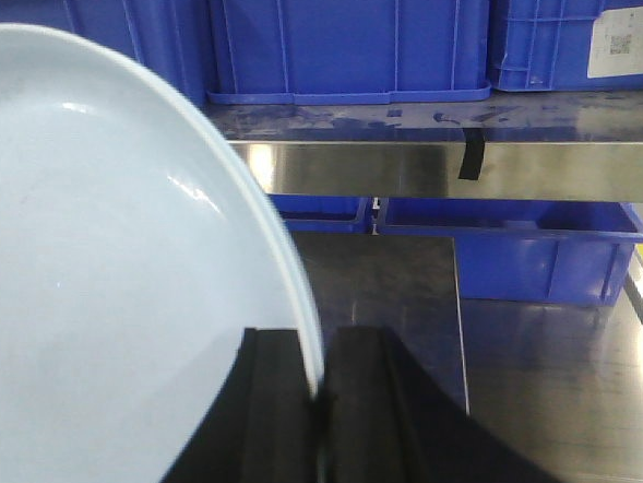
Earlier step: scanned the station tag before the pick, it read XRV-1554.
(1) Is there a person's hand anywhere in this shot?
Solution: No, no hand visible.
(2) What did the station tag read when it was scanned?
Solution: XRV-1554
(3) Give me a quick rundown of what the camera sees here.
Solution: A large, smooth white round object, like a plate or shallow bowl, fills the left side up close, with dark gripper fingers at the bottom edge by its rim. Behind it are shiny metal surfaces, with blue plastic crates above and below a metal shelf. A white label is on a crate at top right.
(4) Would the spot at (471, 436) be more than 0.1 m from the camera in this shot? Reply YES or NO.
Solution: NO
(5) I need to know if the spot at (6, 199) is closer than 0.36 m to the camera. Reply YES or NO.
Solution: YES
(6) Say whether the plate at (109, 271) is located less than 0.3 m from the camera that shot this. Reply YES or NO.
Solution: YES
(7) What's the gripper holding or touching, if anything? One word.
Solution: Plate
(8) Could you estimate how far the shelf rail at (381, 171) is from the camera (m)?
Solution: 0.527
